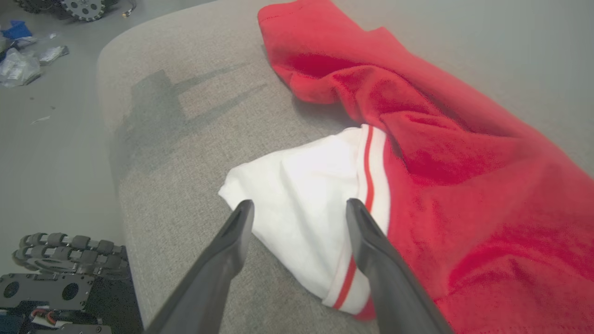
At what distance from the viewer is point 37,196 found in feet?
1.970
